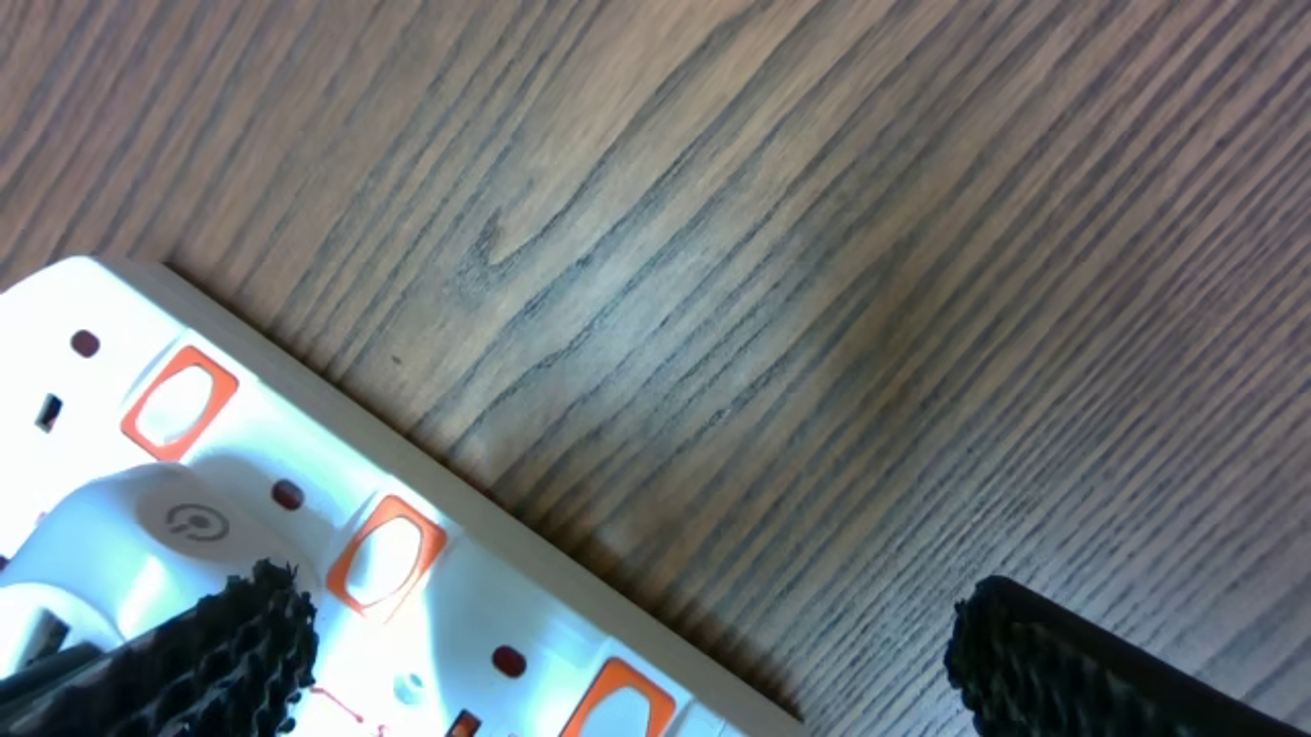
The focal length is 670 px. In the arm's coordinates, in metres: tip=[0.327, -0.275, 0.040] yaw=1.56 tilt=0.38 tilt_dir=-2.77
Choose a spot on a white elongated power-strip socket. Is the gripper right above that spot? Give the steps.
White elongated power-strip socket: at (488, 641)
Where the gripper would land: (683, 511)
Gap right in the image ≈ -0.035 m
Gap up in the image ≈ -0.019 m
Image right, in the arm's axes = (cos(yaw), sin(yaw)) = (cos(1.56), sin(1.56)) = (0.011, 1.000)
Image up, in the arm's axes = (-sin(yaw), cos(yaw)) = (-1.000, 0.011)
Move = gap right × image right + gap up × image up = -0.035 × (0.011, 1.000) + (-0.019) × (-1.000, 0.011) = (0.019, -0.035) m
Target = tip + move = (0.327, -0.275) + (0.019, -0.035) = (0.346, -0.310) m
Distance to move = √(0.019² + (-0.035)²) = 0.040 m
Lined up (within 0.02 m)? 0.040 ≥ 0.02, so no
